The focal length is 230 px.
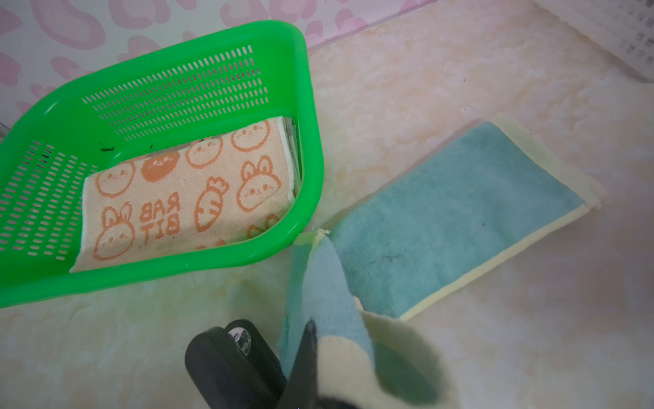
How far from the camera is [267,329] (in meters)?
0.220

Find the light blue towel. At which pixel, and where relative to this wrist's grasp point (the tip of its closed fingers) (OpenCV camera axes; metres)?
(453, 219), offset (0.130, -0.037, 0.124)

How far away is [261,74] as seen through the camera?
0.976 ft

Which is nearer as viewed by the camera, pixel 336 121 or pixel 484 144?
pixel 484 144

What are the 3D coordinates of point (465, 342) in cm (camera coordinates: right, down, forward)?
(11.9, 10.5, 18.5)

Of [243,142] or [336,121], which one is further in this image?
[336,121]

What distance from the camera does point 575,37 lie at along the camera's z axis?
0.934 ft

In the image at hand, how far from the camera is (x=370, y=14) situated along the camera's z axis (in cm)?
39.9

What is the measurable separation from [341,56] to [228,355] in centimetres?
39.0

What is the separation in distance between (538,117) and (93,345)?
54.3 centimetres

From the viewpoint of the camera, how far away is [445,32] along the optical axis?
1.102 ft

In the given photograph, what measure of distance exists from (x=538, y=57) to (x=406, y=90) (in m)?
0.161

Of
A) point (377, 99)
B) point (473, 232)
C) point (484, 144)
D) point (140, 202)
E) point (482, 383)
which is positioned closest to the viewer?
point (482, 383)

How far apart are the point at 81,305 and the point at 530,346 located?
1.500 feet

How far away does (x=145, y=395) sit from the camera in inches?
8.60

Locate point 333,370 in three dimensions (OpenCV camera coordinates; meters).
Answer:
(0.004, 0.045, 0.067)

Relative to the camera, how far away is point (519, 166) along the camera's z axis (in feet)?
0.730

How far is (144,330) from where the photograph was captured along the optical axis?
0.245 metres
